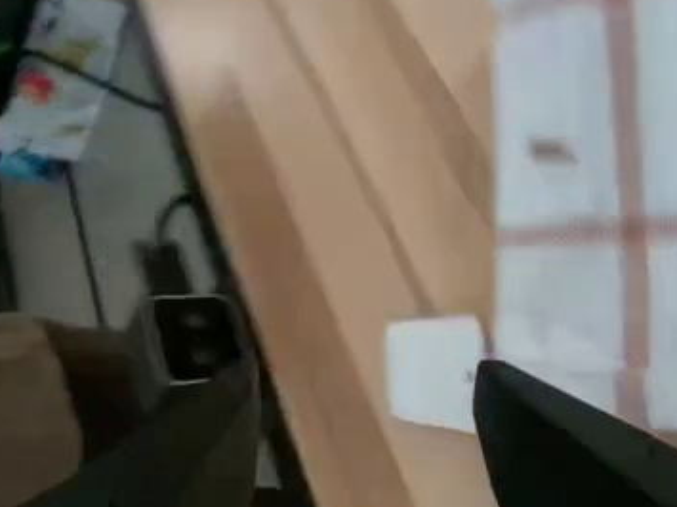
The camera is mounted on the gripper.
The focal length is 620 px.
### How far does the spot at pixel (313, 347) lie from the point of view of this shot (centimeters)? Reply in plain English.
About 26.2 centimeters.

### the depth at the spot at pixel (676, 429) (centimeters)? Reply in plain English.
15.5 centimeters.

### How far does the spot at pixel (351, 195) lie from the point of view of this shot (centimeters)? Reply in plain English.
Looks like 25.1 centimeters.

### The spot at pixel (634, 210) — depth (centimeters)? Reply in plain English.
I'd say 16.8 centimeters.

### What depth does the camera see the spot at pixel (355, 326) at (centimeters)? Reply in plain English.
Roughly 24.4 centimeters.

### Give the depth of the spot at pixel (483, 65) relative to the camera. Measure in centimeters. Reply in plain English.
Approximately 20.8 centimeters.

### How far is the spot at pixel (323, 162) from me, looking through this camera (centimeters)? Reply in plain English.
That's 26.6 centimeters.

